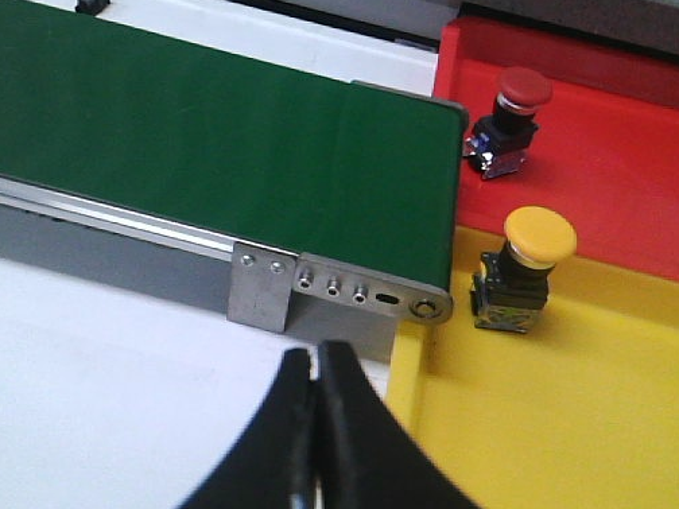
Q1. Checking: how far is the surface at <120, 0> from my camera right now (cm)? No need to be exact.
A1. 57 cm.

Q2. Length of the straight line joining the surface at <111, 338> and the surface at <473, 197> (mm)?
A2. 263 mm.

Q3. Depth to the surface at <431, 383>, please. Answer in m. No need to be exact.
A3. 0.37 m.

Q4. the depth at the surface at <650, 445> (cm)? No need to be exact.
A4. 37 cm.

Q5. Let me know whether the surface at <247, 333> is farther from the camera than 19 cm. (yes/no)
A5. Yes.

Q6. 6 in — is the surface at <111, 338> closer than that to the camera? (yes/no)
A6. No.

